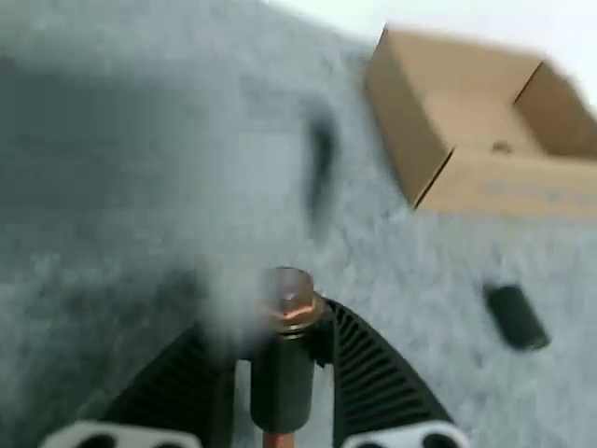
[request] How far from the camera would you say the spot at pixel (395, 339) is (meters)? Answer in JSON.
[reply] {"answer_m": 0.206}
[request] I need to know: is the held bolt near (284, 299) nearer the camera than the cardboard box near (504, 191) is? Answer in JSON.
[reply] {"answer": true}
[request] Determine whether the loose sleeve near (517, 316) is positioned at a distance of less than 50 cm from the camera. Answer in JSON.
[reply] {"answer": true}
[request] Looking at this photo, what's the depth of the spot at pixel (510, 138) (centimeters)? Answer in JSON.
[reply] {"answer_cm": 36.4}
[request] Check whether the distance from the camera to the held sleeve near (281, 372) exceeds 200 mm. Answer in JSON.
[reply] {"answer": false}
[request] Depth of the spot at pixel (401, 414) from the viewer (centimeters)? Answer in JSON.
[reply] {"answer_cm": 8.2}
